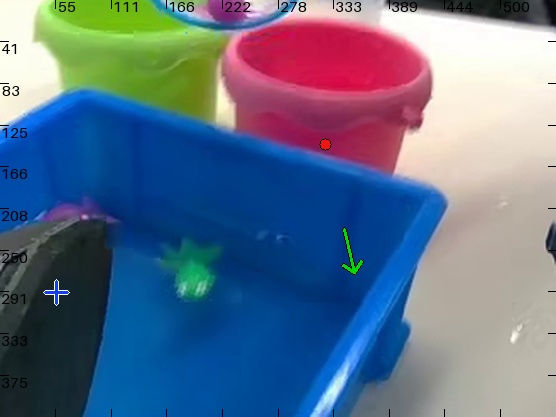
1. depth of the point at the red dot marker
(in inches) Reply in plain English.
I'd estimate 12.8 in.
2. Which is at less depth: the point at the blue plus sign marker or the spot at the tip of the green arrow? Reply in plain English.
I'd say the point at the blue plus sign marker.
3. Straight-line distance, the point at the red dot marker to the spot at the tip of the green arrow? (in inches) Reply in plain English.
Close to 2.6 in.
